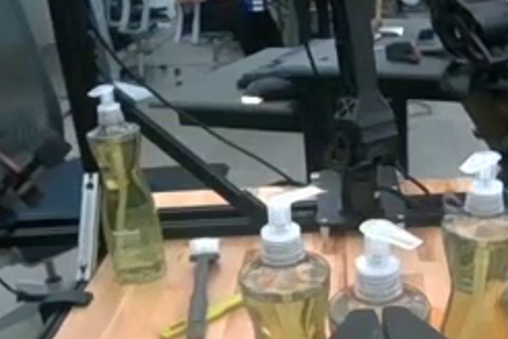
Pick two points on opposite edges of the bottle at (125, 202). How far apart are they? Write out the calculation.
Real span ≈ 24.9 cm
Edge pixels: (100, 85), (143, 281)
Span in the image = √((143 − 100)² + (281 − 85)²) = 201 px
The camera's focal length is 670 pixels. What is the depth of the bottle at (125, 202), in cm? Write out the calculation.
Depth = focal length × real span ÷ span in the image = 670 × 24.9 ÷ 201 = 83.0 cm
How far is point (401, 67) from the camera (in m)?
1.249
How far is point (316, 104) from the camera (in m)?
1.318
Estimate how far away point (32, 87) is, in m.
2.118
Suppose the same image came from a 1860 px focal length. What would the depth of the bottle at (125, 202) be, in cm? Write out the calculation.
Depth = focal length × real span ÷ span in the image = 1860 × 24.9 ÷ 201 = 230.4 cm
